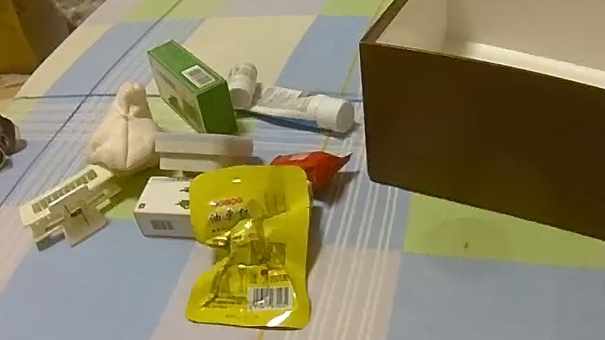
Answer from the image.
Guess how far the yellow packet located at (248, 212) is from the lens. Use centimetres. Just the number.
34.1
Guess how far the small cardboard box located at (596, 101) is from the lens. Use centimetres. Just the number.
26.9
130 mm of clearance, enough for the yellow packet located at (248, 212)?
yes
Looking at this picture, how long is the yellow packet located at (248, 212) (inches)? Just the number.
4.2
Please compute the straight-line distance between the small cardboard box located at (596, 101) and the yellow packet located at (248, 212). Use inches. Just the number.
9.0
